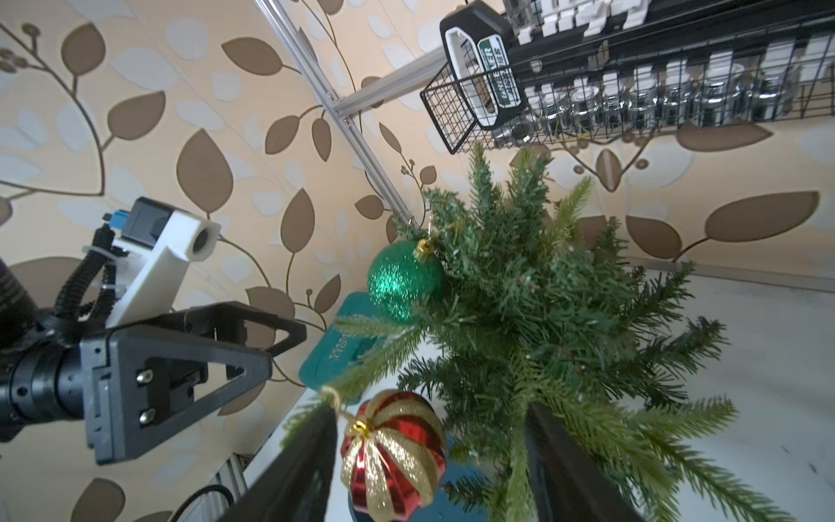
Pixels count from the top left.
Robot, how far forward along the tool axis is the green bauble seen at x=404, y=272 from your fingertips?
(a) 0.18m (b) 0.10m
(b) 0.10m

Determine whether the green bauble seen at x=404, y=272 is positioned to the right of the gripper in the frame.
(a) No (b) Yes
(a) No

